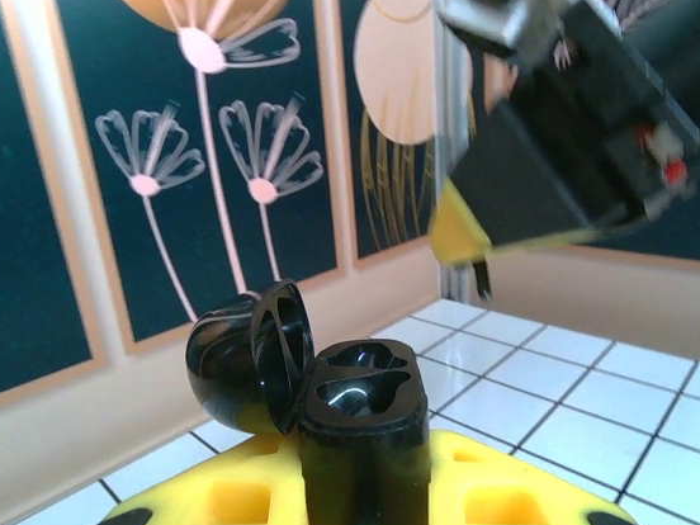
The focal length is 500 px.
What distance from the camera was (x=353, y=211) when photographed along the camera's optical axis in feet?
2.481

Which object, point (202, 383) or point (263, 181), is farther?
point (263, 181)

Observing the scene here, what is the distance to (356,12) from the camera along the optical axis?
27.67 inches

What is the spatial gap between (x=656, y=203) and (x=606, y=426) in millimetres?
444

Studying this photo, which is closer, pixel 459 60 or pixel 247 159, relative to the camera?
pixel 247 159

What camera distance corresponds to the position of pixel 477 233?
19.3 centimetres

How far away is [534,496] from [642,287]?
30.29 inches

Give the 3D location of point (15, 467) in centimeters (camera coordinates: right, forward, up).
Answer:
(-32.0, 48.1, -19.7)

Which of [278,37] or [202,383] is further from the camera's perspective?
[278,37]

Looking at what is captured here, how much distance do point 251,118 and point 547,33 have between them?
0.454 m

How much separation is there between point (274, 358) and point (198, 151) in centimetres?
52.7

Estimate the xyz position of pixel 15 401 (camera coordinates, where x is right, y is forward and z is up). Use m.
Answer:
(-0.315, 0.474, -0.131)

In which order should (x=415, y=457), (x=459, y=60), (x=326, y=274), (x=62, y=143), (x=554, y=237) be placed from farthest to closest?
(x=459, y=60) → (x=326, y=274) → (x=62, y=143) → (x=554, y=237) → (x=415, y=457)

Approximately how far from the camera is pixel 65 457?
0.510 m

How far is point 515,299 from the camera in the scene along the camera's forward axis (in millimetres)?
877

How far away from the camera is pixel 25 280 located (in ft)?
1.531

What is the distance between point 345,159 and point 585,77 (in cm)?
58.7

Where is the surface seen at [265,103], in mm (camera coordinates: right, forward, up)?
(-103, 620, 195)

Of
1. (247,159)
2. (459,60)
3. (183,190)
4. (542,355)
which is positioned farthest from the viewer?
(459,60)

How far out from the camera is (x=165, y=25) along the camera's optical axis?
52.2 cm

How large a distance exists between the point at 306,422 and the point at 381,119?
740 mm

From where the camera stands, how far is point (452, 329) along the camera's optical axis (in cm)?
77.5

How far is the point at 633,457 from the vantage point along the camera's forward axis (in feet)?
1.539
